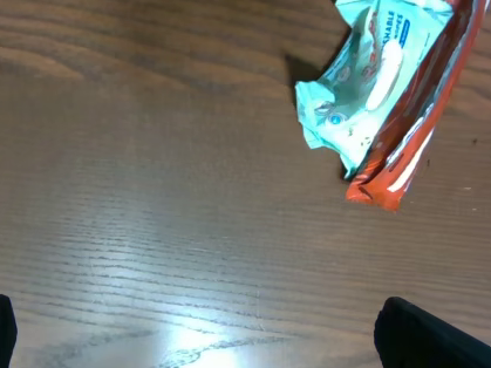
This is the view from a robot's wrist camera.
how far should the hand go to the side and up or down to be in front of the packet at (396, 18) right 123 millimetres, up 62 millimetres
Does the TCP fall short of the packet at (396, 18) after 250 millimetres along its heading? no
